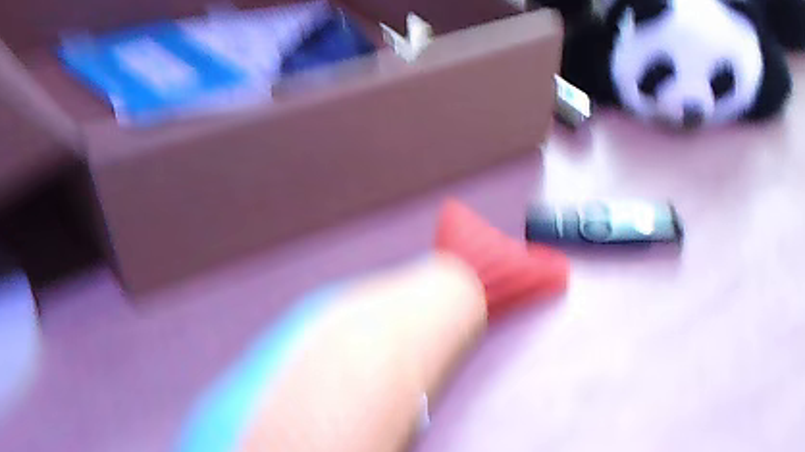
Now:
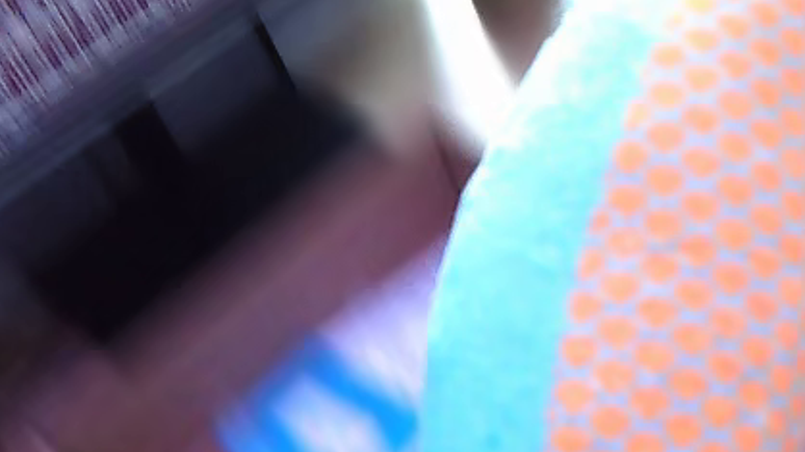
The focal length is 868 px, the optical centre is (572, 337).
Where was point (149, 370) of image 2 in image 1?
out of view
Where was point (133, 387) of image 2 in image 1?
out of view
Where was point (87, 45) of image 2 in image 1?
out of view
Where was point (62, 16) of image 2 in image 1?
out of view
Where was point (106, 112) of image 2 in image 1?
out of view
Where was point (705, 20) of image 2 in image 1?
out of view
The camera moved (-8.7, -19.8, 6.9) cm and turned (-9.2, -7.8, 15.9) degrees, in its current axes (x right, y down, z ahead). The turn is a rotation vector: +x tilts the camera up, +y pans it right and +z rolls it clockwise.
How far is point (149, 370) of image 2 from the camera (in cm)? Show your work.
Match in image 1: out of view, so can't triangulate
Depth by eye ~ 33.9 cm
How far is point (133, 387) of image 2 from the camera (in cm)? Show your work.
Match in image 1: out of view, so can't triangulate
Depth by eye ~ 33.5 cm
